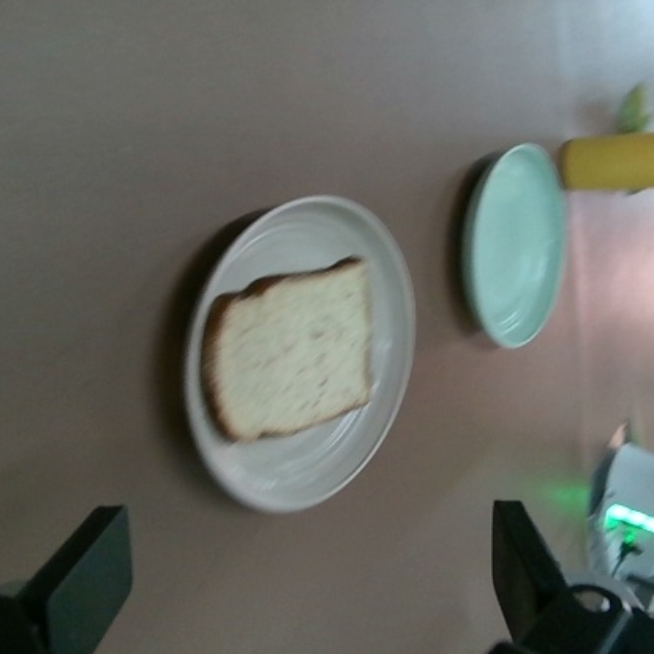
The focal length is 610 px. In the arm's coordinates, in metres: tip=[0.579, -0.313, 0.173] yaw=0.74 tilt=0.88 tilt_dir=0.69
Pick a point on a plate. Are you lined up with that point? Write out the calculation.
Plate: pixel (277, 474)
Going straight down, the gripper lands at: (29, 394)
Offset right in the image: about 0.139 m
Offset up in the image: about -0.085 m
Image right, in the arm's axes = (cos(yaw), sin(yaw)) = (cos(0.74), sin(0.74)) = (0.738, 0.674)
Image up, in the arm's axes = (-sin(yaw), cos(yaw)) = (-0.674, 0.738)
Move = offset right * image right + offset up * image up = 0.139 * (0.738, 0.674) + (-0.085) * (-0.674, 0.738) = (0.160, 0.031) m
New position = tip + move = (0.579, -0.313) + (0.160, 0.031) = (0.739, -0.282) m
Distance to move = sqrt(0.160^2 + 0.031^2) = 0.163 m
Lined up (within 0.02 m)? 0.163 >= 0.02, so no
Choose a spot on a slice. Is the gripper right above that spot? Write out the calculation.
Slice: pixel (288, 340)
Going straight down, the gripper lands at: (29, 394)
Offset right in the image: about 0.147 m
Offset up in the image: about 0.001 m
Image right, in the arm's axes = (cos(yaw), sin(yaw)) = (cos(0.74), sin(0.74)) = (0.738, 0.674)
Image up, in the arm's axes = (-sin(yaw), cos(yaw)) = (-0.674, 0.738)
Move = offset right * image right + offset up * image up = 0.147 * (0.738, 0.674) + 0.001 * (-0.674, 0.738) = (0.108, 0.100) m
New position = tip + move = (0.579, -0.313) + (0.108, 0.100) = (0.687, -0.213) m
Distance to move = sqrt(0.108^2 + 0.100^2) = 0.147 m
Lined up (within 0.02 m)? 0.147 >= 0.02, so no
